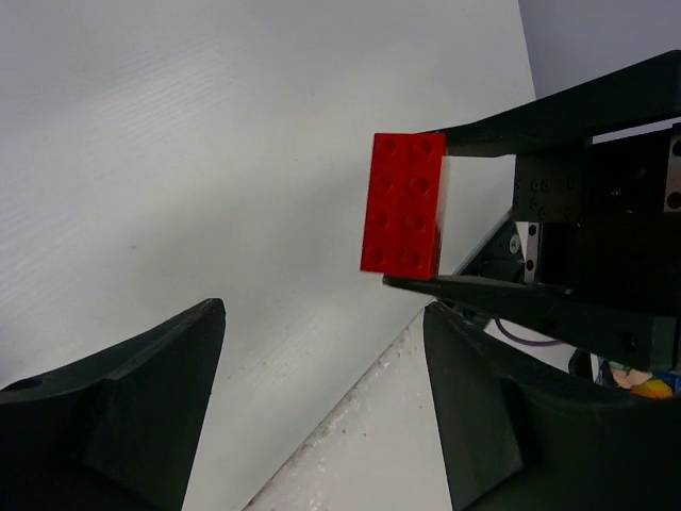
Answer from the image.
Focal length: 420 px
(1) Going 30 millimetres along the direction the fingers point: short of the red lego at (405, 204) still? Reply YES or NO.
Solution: YES.
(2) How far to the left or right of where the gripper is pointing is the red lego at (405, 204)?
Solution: 36 millimetres to the right, more or less.
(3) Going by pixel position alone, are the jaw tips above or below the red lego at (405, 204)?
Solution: In the picture, the jaw tips are below the red lego at (405, 204).
